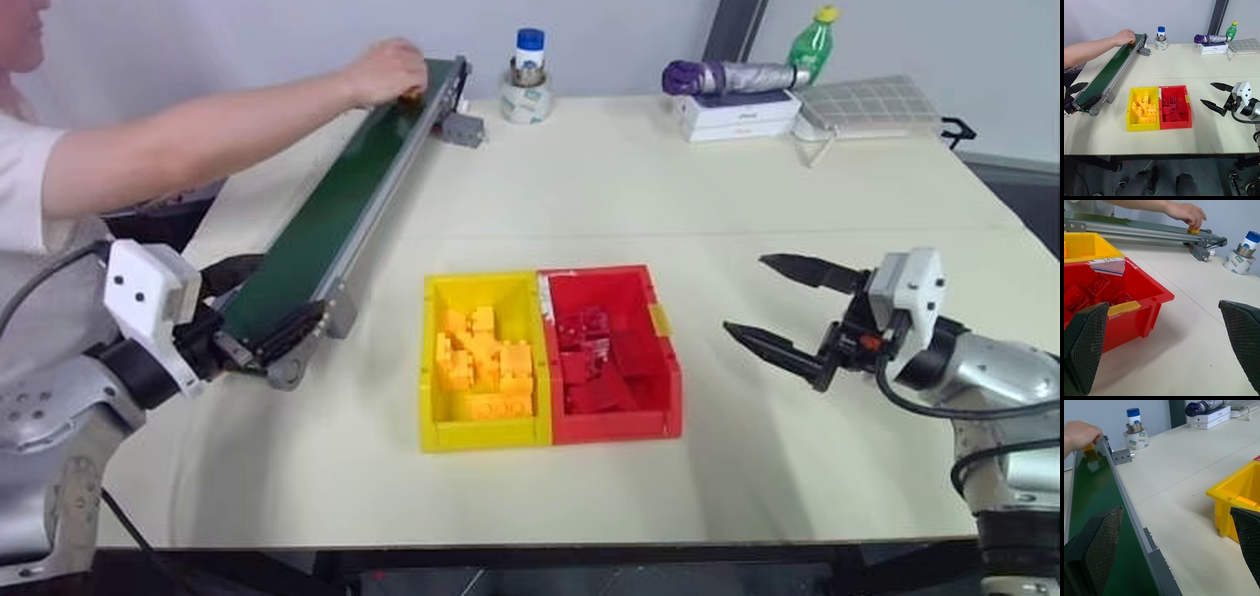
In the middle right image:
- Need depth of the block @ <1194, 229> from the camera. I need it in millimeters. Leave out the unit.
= 633
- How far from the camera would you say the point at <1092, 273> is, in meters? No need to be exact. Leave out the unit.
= 0.23
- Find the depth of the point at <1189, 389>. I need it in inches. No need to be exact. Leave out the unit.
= 8
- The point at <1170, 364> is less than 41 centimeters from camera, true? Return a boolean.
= true
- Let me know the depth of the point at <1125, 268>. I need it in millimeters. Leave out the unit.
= 270
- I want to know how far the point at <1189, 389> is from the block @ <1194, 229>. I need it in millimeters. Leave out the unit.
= 582
